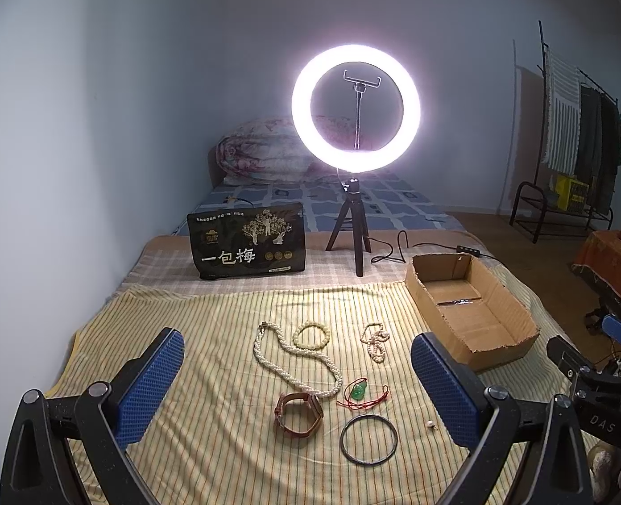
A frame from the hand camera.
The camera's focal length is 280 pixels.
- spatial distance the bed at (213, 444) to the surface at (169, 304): 29.3 centimetres
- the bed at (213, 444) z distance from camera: 25.0 centimetres
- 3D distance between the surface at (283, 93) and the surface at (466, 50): 139.4 centimetres
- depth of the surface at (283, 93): 145.0 centimetres
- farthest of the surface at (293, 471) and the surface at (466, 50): The surface at (466, 50)
